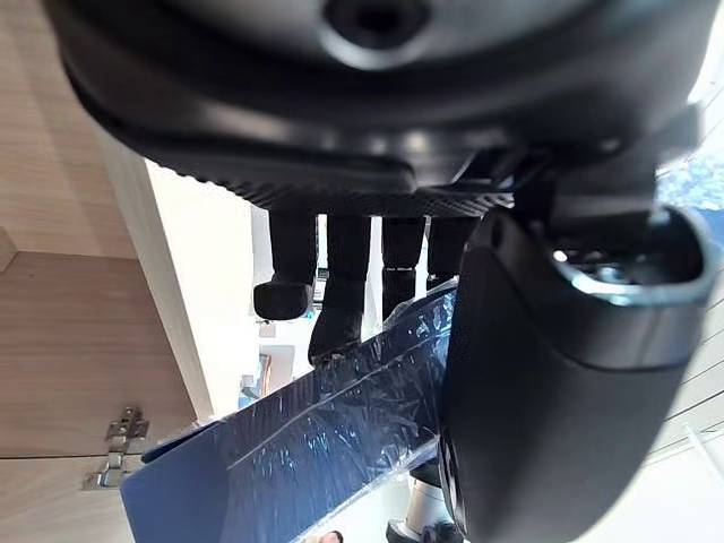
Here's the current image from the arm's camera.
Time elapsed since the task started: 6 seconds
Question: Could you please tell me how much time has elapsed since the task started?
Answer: 6 seconds have elapsed since the task started.

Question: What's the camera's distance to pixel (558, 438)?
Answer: Around 1.9 inches

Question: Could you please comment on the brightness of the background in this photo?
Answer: Very bright and overexposed in places.

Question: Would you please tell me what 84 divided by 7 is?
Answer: 84 divided by 7 is 12.

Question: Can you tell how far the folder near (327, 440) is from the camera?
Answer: Around 3.7 inches

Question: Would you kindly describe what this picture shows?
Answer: A black robotic hand is holding a dark blue, plastic-wrapped flat item beside an open wooden cabinet in a brightly lit room.

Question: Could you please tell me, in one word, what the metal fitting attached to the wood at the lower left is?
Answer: Hinge

